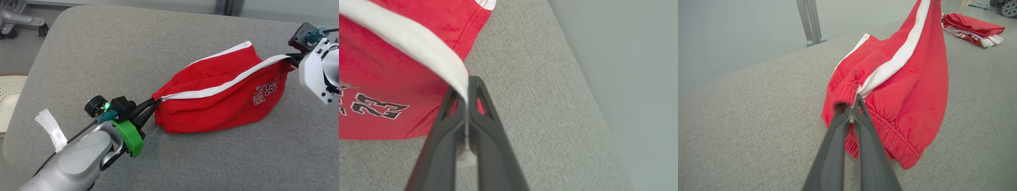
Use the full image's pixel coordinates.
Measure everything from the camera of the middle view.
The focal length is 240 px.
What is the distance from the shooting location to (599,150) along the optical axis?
39.1 cm

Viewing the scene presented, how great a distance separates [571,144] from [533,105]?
8.0 cm

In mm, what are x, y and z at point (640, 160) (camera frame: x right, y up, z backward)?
(346, -169, -754)

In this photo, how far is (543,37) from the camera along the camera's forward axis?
33.5 cm

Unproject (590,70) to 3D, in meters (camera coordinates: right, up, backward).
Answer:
(0.213, 0.070, -0.699)

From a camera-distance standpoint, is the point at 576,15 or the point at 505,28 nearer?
the point at 505,28

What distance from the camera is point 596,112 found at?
394mm

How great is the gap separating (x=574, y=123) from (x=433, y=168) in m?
0.314

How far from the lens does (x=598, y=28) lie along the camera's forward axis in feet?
2.019

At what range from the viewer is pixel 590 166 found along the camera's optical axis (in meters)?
0.373

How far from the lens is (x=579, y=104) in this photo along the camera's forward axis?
37.0 cm

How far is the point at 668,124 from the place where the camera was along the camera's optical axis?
0.636 metres

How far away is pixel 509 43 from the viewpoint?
0.976ft

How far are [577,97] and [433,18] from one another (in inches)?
9.15

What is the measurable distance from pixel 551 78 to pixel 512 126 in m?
0.089

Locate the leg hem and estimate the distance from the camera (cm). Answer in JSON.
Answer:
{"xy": [482, 3], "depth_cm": 26.3}

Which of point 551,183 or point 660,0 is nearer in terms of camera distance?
point 551,183

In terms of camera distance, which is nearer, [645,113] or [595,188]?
[595,188]
